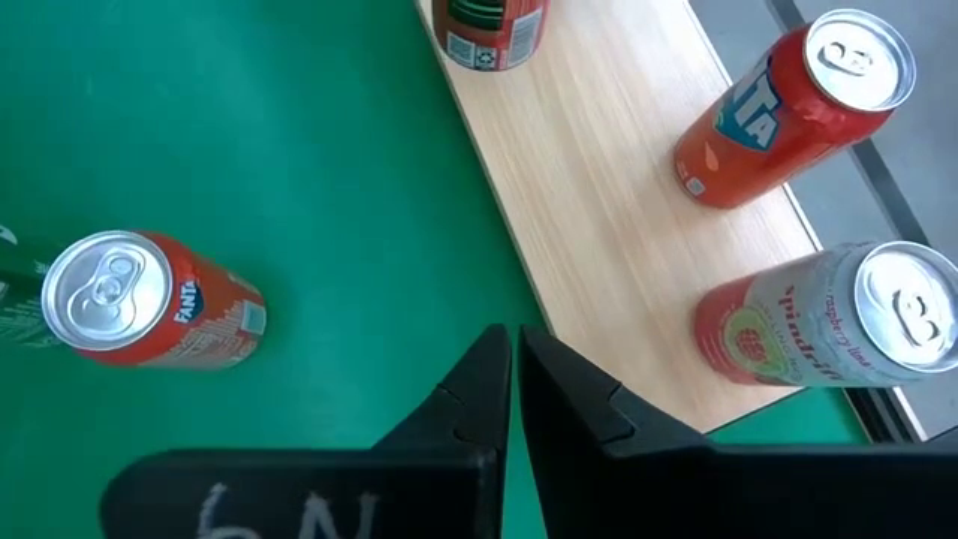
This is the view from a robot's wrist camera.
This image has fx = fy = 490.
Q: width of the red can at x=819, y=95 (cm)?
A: Maybe 6.0 cm.
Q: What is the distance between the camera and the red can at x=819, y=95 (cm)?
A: Close to 22.1 cm.
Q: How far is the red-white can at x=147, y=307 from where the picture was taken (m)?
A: Estimated at 0.216 m.
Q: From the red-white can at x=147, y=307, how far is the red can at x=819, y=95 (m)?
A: Around 0.319 m, point to point.
